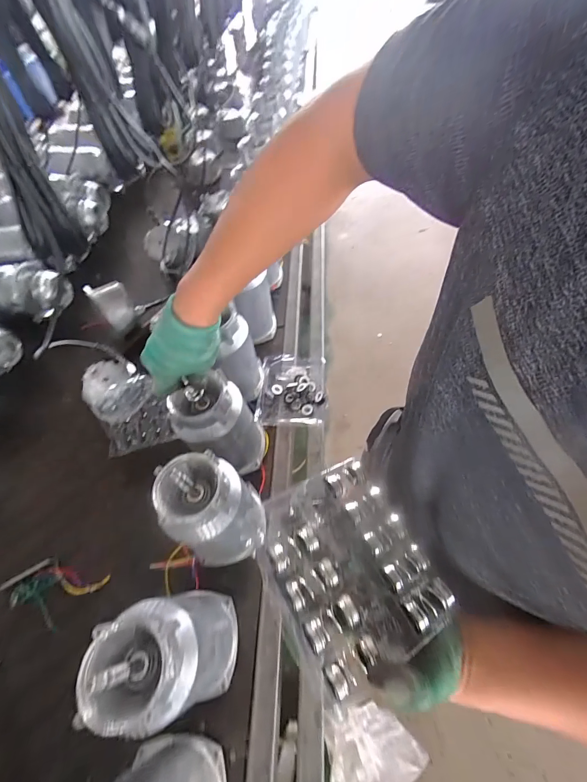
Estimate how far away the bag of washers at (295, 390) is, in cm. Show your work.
Endpoints: (286, 354), (286, 422)
Physical size ≈ 14.9 cm
Size in the image = 422 − 354 = 68 px
Focal length ≈ 330 px
Distance = focal length × physical size ÷ size in the image = 330 × 14.9 ÷ 68 = 72.3 cm
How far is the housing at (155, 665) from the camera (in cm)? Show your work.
Endpoints: (80, 664), (236, 664)
Physical size ≈ 20.0 cm
Size in the image = 236 − 80 = 156 px
Distance = focal length × physical size ÷ size in the image = 330 × 20.0 ÷ 156 = 42.3 cm
